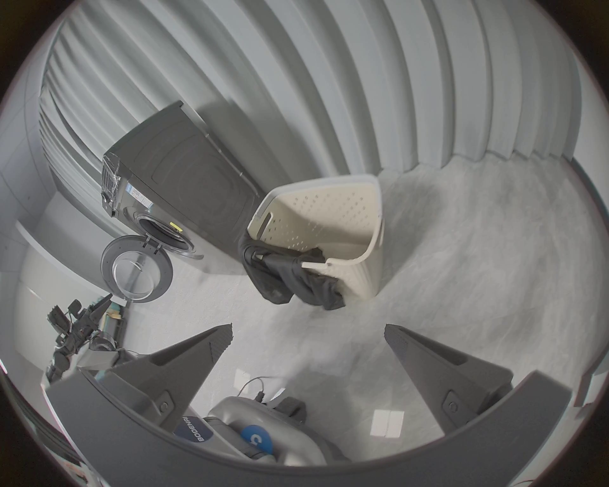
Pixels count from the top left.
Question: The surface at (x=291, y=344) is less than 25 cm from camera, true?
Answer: nope

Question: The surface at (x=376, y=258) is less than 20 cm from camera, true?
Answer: nope

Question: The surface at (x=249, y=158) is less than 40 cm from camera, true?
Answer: nope

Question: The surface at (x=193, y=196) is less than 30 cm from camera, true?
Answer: nope

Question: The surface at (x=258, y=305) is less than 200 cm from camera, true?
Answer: yep

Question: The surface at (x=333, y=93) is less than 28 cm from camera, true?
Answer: nope

